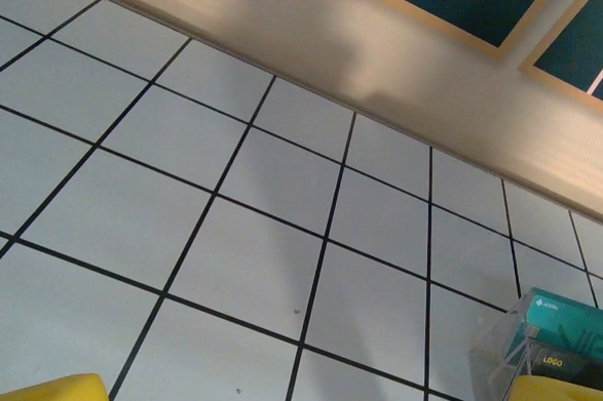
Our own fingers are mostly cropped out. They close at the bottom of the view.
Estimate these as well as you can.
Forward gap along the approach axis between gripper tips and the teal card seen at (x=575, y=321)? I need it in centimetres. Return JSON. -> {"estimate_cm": 17.3}
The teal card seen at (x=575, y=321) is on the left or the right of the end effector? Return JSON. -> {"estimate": "right"}
